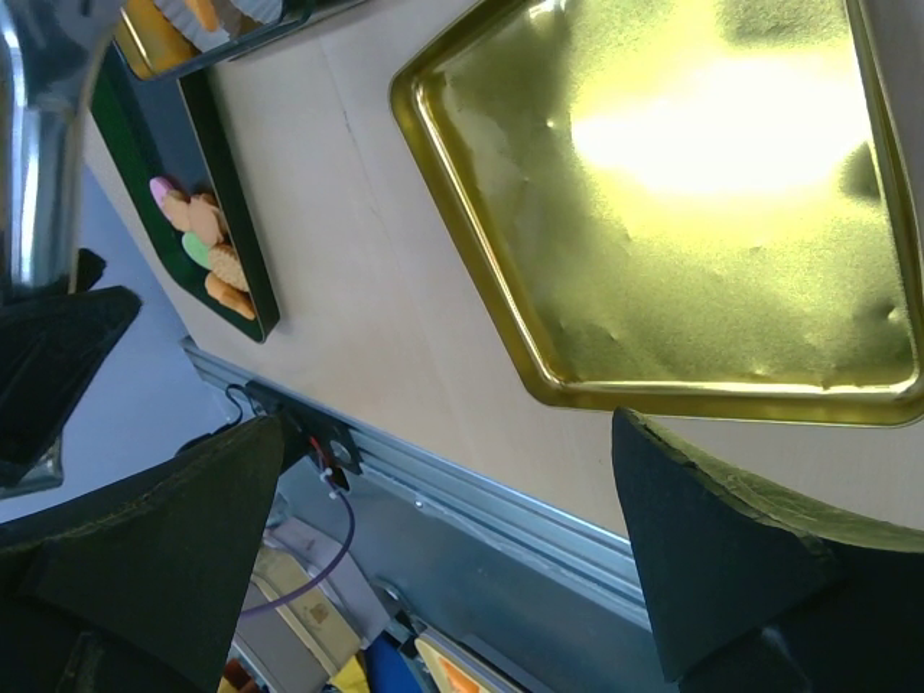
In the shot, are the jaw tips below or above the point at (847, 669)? Above
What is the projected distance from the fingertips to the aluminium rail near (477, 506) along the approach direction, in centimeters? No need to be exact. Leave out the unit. 12
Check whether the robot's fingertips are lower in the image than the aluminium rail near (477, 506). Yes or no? No
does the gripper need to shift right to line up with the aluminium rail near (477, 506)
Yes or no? Yes
